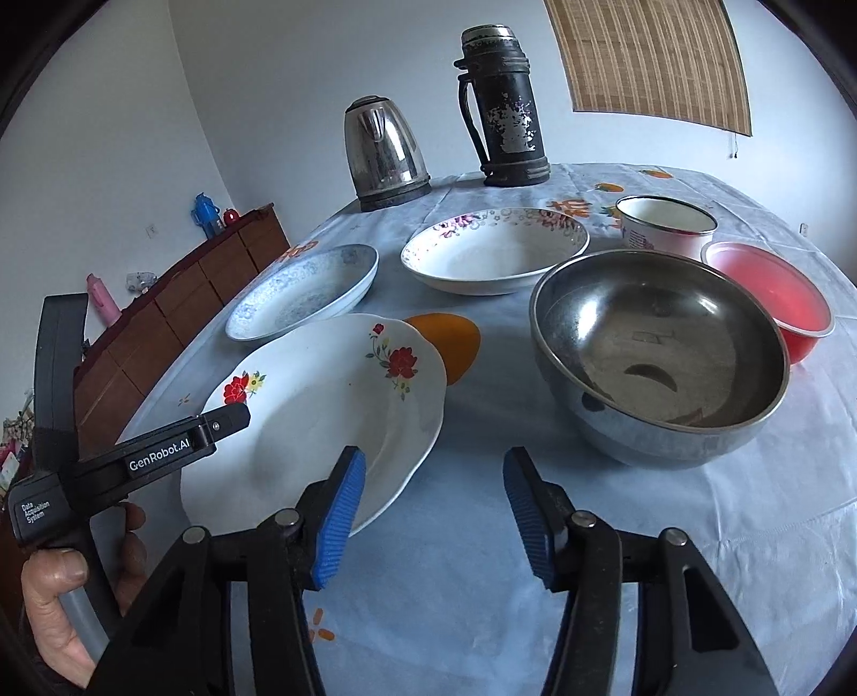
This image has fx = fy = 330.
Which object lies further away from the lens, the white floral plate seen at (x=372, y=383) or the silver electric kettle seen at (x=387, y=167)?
The silver electric kettle.
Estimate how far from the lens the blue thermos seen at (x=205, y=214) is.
1846mm.
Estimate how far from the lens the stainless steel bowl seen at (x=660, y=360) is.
147mm.
